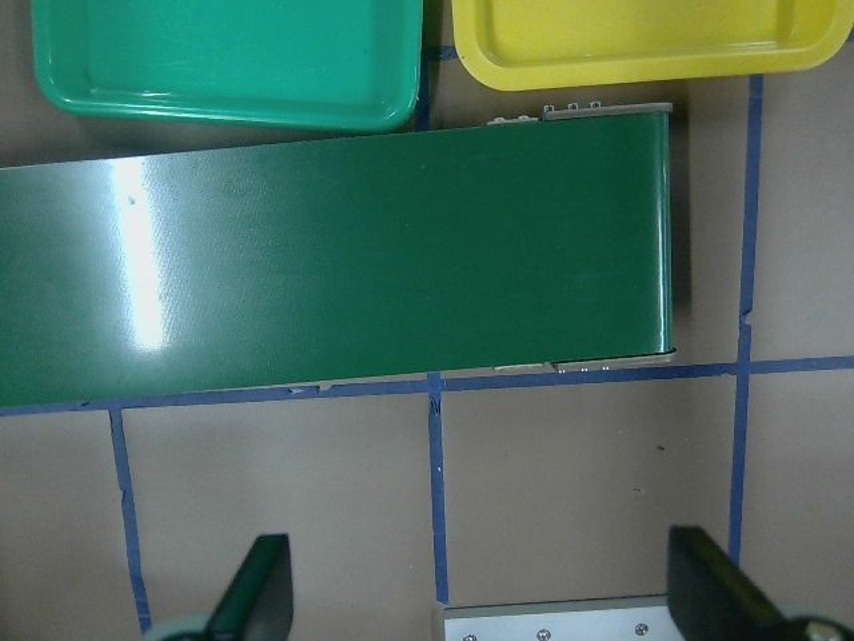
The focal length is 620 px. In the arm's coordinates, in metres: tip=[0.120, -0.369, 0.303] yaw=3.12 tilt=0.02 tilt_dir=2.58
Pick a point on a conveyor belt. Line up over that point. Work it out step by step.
Conveyor belt: pixel (332, 253)
Where the gripper would land: (444, 367)
Error right in the image ≈ -0.067 m
Error up in the image ≈ 0.075 m
Image right, in the arm's axes = (cos(yaw), sin(yaw)) = (cos(3.12), sin(3.12)) = (-1.000, 0.022)
Image up, in the arm's axes = (-sin(yaw), cos(yaw)) = (-0.022, -1.000)
Move = error right × image right + error up × image up = -0.067 × (-1.000, 0.022) + 0.075 × (-0.022, -1.000) = (0.065, -0.076) m
Target = tip + move = (0.120, -0.369) + (0.065, -0.076) = (0.185, -0.445) m
Length of the move = √(0.065² + (-0.076)²) = 0.100 m
Lined up before moving (within 0.02 m)? 0.100 ≥ 0.02, so no
